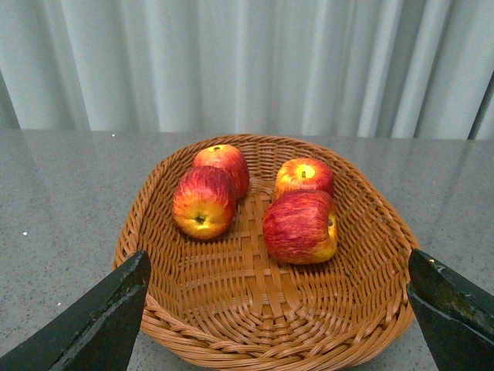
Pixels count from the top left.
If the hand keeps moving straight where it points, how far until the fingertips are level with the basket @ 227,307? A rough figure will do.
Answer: 9 cm
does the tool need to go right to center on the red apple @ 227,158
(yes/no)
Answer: No
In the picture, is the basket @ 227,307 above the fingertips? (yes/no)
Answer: No
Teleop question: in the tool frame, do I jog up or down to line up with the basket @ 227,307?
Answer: Down
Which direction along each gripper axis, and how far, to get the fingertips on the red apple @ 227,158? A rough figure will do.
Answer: Left: 3 cm, down: 8 cm, forward: 25 cm
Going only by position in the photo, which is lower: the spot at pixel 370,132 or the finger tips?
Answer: The finger tips
